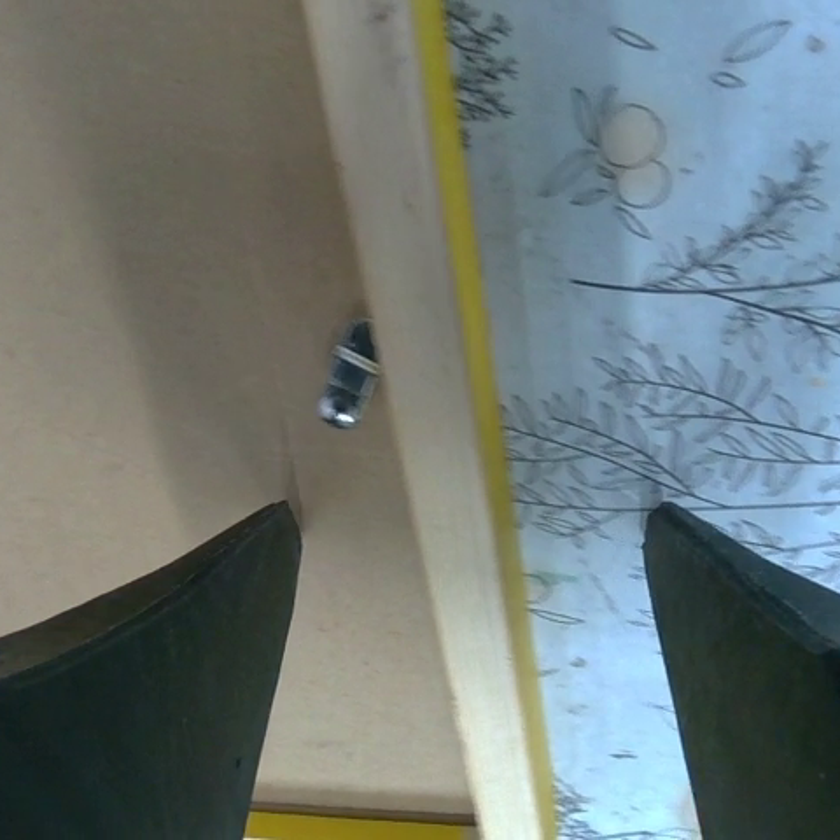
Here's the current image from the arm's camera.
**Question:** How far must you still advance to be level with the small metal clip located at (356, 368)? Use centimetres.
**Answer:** 1.7 cm

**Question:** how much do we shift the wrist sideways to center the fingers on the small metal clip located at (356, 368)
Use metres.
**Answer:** 0.021 m to the left

